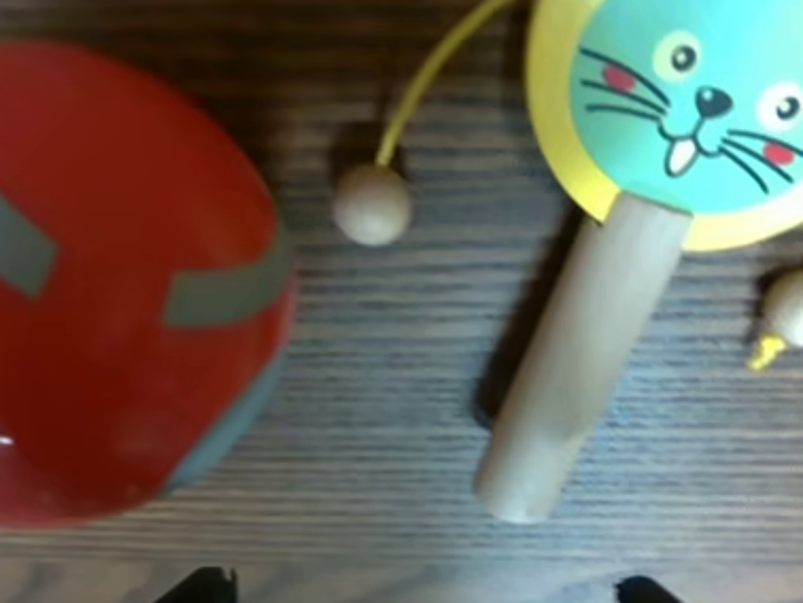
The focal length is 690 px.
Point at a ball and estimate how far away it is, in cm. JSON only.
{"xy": [22, 283], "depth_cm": 6.1}
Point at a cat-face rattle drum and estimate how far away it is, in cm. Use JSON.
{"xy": [729, 81], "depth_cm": 8.7}
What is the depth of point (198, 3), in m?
0.095
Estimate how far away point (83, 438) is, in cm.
6.8
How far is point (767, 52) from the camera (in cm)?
8.5
